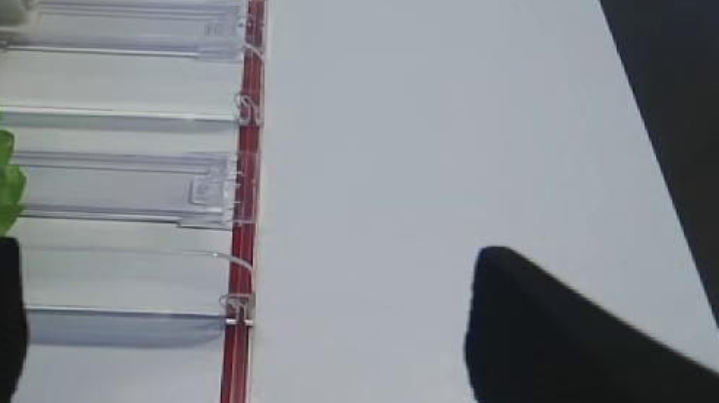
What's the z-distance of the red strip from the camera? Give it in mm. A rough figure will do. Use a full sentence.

The image puts the red strip at a depth of 298 mm.

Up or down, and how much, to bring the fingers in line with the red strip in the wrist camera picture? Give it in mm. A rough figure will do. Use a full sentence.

The up/down move of the end effector in its own frame that lines it up with the red strip is 124 mm down.

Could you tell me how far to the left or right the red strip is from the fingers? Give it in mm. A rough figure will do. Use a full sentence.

Relative to the jaws, the side-to-side position of the red strip is 6 mm to the left.

